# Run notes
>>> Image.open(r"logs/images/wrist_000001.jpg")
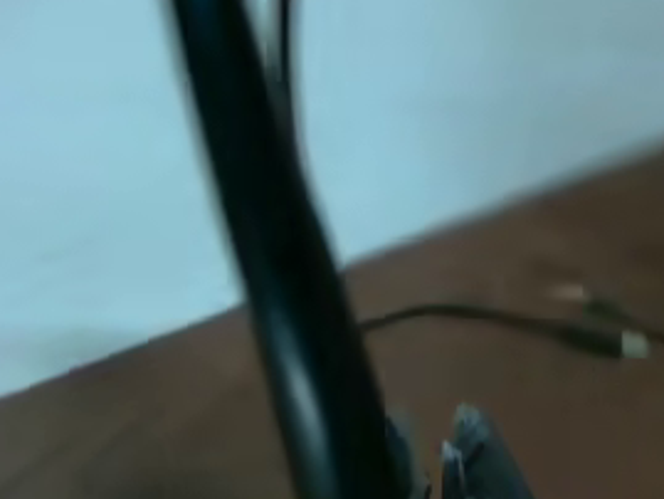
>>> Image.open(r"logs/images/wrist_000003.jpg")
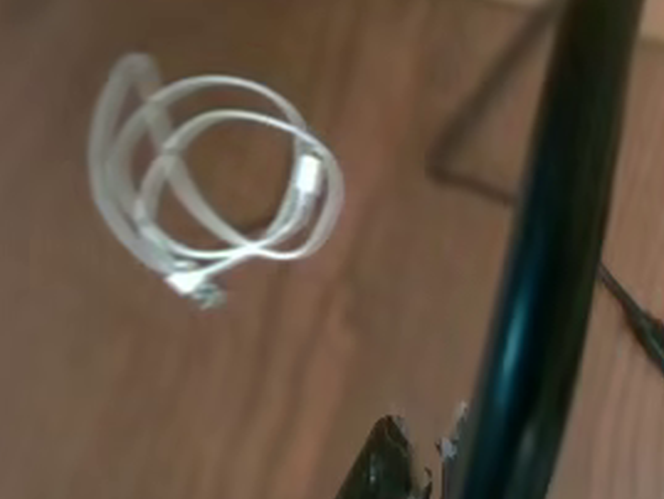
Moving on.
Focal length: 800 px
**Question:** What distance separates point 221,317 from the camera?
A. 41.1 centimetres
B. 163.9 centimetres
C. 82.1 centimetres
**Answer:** A

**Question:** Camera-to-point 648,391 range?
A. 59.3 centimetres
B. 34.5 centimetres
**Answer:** B

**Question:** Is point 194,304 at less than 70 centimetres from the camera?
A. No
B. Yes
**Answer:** B

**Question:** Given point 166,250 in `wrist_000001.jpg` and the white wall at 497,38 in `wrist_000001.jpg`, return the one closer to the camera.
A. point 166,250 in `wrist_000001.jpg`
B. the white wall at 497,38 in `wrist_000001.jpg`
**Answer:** B

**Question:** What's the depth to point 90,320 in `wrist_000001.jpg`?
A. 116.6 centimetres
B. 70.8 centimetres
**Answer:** B

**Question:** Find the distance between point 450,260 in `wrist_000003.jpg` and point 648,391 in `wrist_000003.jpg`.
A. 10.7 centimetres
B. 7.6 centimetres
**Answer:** A

